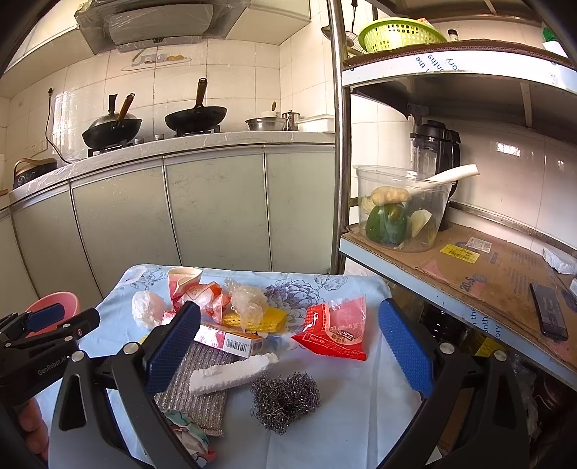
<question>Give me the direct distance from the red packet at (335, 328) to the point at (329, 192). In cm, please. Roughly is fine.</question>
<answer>91 cm</answer>
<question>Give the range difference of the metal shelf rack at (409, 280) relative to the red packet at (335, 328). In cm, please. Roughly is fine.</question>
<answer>12 cm</answer>
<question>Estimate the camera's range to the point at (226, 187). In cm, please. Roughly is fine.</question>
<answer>82 cm</answer>
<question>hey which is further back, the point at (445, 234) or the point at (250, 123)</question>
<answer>the point at (250, 123)</answer>
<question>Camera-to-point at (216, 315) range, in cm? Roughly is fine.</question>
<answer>29 cm</answer>
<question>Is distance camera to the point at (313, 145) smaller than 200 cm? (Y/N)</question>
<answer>Y</answer>
